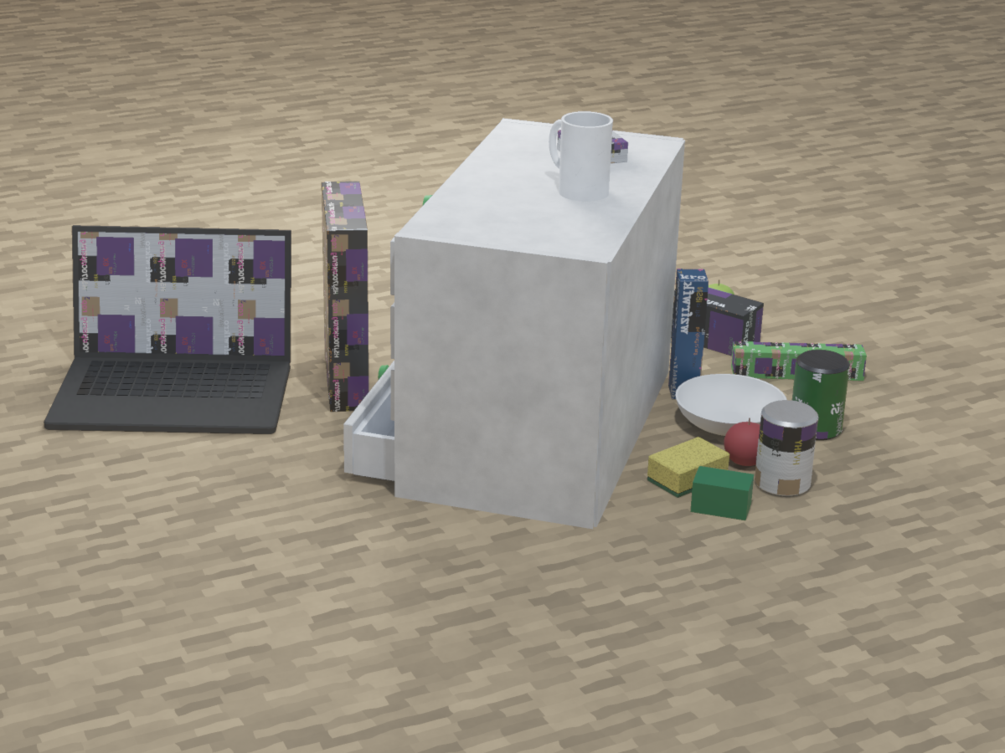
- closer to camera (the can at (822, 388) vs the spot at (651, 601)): the spot at (651, 601)
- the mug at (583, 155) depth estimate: 2.33 metres
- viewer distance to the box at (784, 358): 2.72 metres
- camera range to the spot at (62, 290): 2.97 metres
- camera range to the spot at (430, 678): 2.03 metres
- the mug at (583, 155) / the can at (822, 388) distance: 0.49 metres
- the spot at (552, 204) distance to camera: 2.34 metres
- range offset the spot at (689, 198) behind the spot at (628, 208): 1.09 metres
